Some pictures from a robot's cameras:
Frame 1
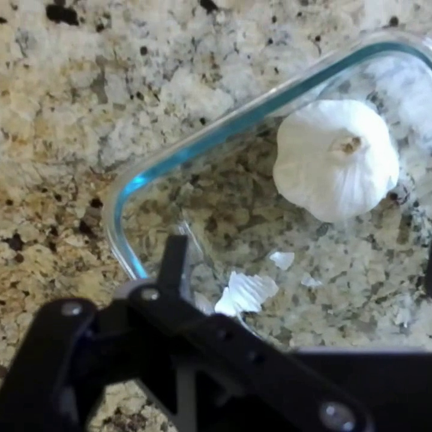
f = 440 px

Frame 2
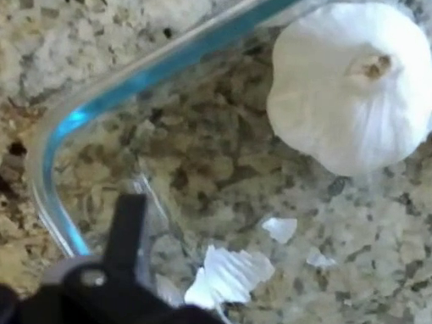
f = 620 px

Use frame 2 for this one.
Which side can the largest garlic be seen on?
Right.
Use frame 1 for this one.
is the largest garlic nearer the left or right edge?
Right.
